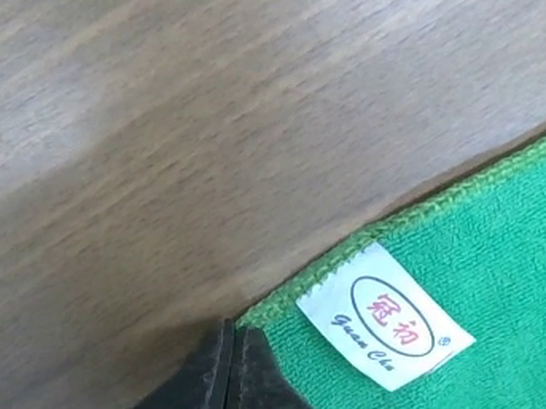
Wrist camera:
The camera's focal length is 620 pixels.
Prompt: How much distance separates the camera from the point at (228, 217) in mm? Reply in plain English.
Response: 144 mm from the camera.

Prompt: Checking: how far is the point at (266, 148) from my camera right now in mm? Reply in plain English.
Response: It's roughly 143 mm from the lens.

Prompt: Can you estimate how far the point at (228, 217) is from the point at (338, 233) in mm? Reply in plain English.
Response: approx 27 mm

